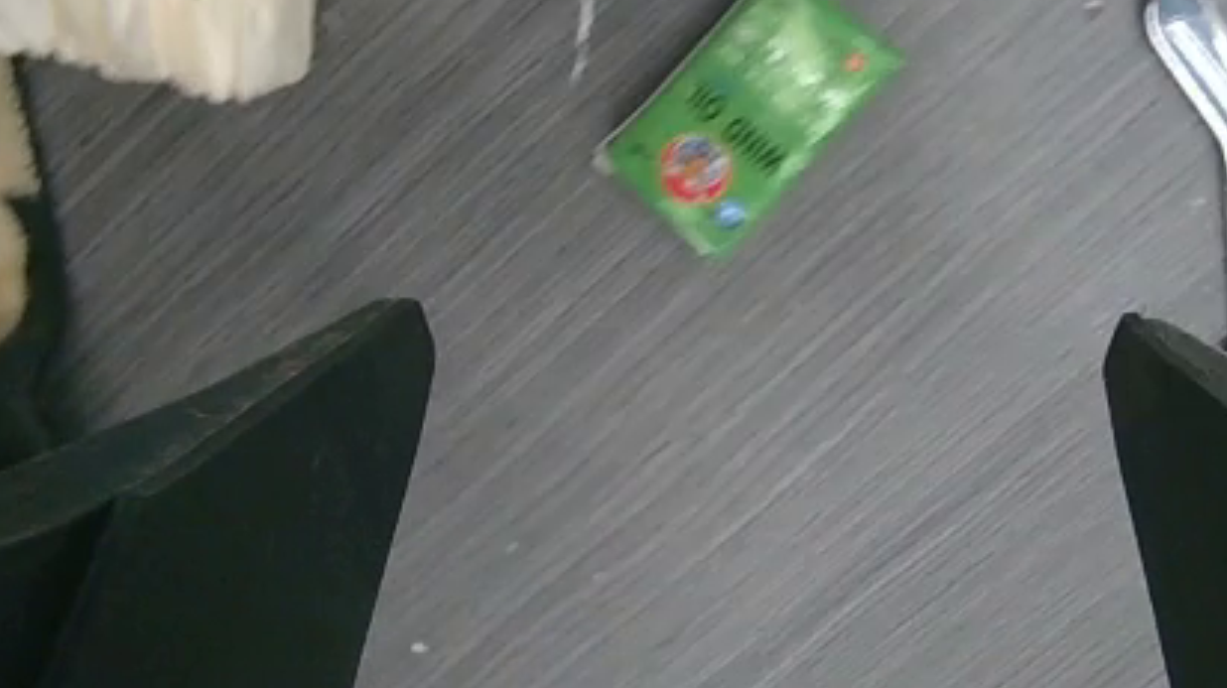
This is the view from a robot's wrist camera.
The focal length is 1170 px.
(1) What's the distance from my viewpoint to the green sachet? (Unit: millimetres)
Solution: 245 mm.
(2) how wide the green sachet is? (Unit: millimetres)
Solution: 34 mm.
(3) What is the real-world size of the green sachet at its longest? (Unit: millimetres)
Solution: 58 mm.
